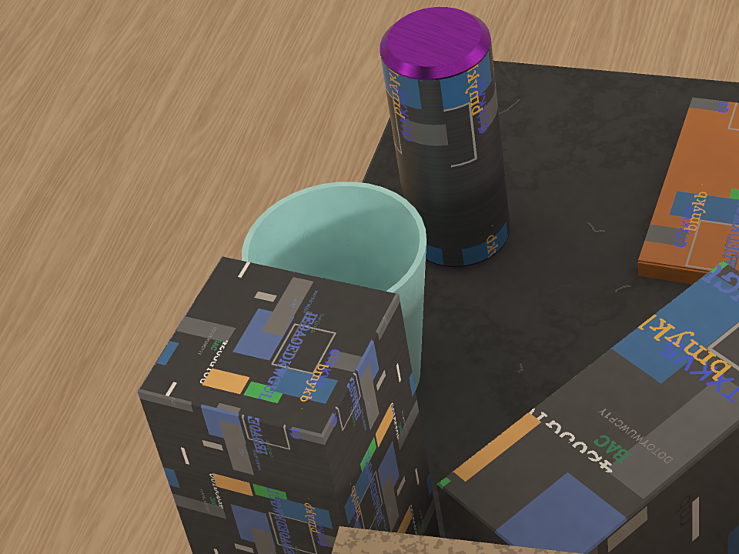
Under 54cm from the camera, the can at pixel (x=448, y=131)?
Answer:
no
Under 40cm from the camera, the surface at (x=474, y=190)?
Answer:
no
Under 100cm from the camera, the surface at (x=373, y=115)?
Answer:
no
